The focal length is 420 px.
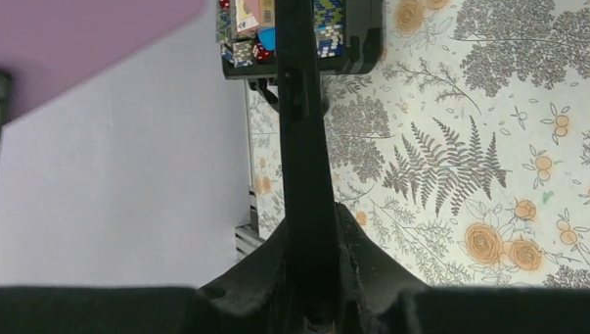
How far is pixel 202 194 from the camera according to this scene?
2.767 ft

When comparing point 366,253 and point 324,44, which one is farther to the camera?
point 324,44

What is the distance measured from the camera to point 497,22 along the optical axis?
0.342m

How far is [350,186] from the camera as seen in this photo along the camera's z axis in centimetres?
54.3

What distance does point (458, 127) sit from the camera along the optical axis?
392mm

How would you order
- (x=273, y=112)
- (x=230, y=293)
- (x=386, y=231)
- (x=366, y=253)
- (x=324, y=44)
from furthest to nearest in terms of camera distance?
(x=273, y=112), (x=386, y=231), (x=324, y=44), (x=366, y=253), (x=230, y=293)

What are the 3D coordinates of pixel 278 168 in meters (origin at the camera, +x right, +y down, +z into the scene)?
(-0.026, 0.003, 0.700)

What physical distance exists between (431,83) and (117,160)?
1.841ft

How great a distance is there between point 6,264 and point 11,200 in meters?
0.102

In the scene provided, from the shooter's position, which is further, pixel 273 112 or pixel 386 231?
pixel 273 112

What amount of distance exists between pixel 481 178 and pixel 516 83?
0.090 m

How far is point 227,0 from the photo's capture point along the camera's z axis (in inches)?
24.18

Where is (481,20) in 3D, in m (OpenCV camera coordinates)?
(0.163, -0.128, 0.355)

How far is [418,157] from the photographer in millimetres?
439

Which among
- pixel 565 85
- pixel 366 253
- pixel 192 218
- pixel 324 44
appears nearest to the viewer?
pixel 366 253

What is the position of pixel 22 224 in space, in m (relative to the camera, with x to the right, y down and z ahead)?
(-0.426, 0.090, 0.686)

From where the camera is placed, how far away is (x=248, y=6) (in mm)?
546

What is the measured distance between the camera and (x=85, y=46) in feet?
0.693

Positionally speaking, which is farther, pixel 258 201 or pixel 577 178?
pixel 258 201

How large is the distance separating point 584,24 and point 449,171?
170 mm

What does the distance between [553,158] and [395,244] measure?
8.32 inches

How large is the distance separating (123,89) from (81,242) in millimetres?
268

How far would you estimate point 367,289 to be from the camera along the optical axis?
0.244ft
